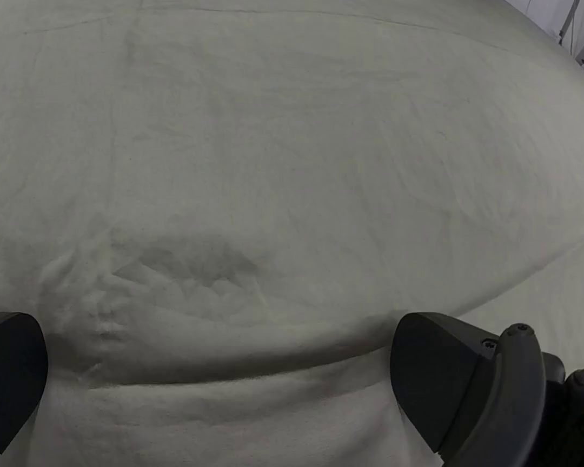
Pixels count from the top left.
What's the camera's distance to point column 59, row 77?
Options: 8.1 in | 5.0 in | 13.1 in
5.0 in
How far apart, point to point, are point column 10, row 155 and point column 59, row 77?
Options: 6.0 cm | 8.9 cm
6.0 cm
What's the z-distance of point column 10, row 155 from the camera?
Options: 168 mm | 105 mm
105 mm
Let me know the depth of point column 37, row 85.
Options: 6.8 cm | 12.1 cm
12.1 cm
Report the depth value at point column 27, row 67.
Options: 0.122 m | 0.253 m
0.122 m
